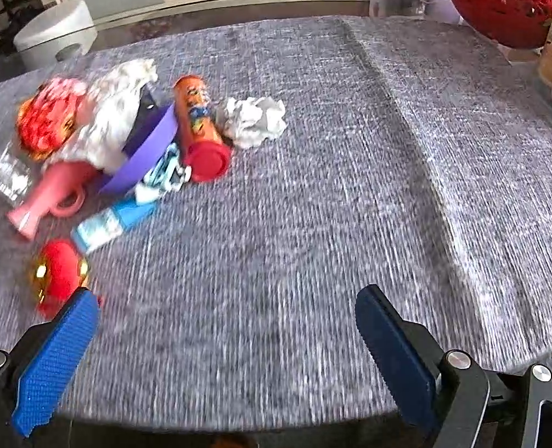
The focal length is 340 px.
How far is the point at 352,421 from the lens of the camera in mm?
143

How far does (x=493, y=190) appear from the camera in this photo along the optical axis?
21.3 cm

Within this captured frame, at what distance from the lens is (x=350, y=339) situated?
0.165 meters

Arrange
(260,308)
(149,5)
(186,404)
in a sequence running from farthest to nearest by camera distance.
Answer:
(149,5), (260,308), (186,404)

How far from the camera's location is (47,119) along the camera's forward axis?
0.609ft

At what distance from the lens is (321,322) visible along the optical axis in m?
0.171

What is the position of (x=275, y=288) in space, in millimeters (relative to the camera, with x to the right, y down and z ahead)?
(0, 35, 182)

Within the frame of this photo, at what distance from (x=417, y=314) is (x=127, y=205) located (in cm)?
18.1

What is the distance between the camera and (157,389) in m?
0.150

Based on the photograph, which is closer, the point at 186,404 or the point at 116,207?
the point at 186,404

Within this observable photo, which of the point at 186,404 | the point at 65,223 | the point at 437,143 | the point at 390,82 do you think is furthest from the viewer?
the point at 390,82

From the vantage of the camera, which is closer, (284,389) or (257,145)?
(284,389)

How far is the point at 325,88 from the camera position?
0.910ft

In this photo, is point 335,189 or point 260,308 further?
point 335,189

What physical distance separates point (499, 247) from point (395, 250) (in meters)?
0.079

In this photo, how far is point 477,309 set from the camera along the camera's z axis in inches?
6.55

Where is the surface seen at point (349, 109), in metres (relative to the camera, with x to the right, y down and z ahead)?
(0.062, -0.091, 0.261)

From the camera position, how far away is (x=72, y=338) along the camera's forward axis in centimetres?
8.4

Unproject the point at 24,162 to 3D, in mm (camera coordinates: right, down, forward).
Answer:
(-185, -44, 197)

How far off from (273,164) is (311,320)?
0.111 metres

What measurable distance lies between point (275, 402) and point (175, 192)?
0.146 m

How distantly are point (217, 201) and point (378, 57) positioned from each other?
0.739ft

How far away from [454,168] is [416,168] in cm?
3.4
